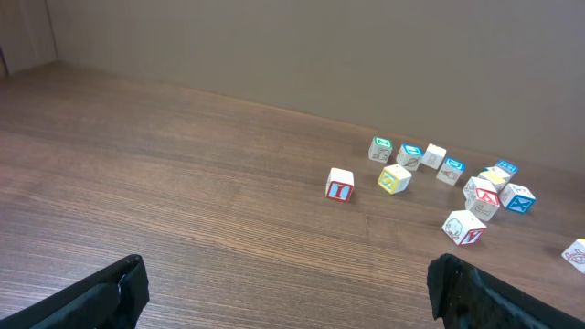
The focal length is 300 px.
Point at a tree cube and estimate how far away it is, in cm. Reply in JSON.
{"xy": [463, 228], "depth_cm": 35.3}
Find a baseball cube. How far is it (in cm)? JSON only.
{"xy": [393, 181], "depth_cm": 42.4}
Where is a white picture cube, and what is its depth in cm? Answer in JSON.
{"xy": [516, 196], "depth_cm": 44.2}
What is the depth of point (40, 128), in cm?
40.1
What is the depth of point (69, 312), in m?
0.063
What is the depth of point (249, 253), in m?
0.295
